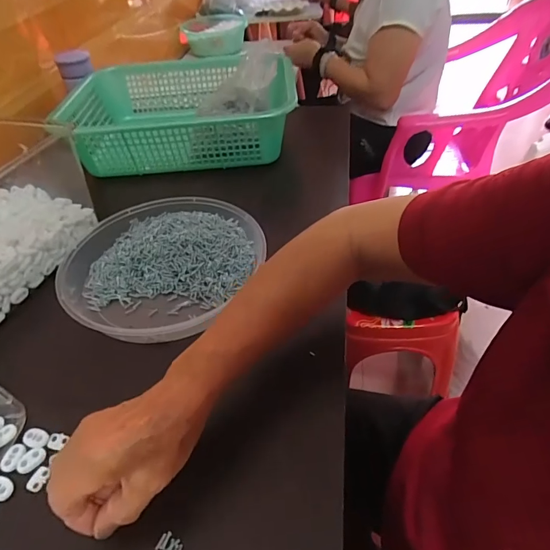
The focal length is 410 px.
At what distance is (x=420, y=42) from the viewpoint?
1.061 meters

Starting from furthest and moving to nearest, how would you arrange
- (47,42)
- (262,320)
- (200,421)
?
(47,42) > (262,320) > (200,421)

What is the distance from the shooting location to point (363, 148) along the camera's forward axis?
1.218 metres

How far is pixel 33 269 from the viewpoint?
19.18 inches

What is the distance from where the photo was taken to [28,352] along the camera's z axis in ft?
1.506

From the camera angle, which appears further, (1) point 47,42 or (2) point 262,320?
(1) point 47,42

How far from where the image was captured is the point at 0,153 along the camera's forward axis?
1.778ft

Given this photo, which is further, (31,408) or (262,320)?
(31,408)

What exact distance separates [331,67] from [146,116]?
0.568 m

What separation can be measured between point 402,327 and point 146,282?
541 millimetres

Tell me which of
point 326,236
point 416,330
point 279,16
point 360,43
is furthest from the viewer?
point 279,16

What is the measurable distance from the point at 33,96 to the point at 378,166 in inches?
36.44

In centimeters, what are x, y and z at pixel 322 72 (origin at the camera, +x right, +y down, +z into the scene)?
(13.7, -57.8, 115.5)

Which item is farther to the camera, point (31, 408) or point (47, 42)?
point (47, 42)

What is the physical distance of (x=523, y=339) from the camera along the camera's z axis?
0.247 metres

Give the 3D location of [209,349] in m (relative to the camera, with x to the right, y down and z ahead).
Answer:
(-0.049, 0.056, 0.308)

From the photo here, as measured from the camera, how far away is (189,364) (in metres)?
0.305

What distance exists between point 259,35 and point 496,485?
196.1cm

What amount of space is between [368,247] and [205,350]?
0.157 metres

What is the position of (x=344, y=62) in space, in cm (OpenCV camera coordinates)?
(19.4, -59.1, 112.6)

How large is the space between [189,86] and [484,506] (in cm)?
83.6

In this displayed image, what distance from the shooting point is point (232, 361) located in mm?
306

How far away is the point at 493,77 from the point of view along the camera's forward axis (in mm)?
1359
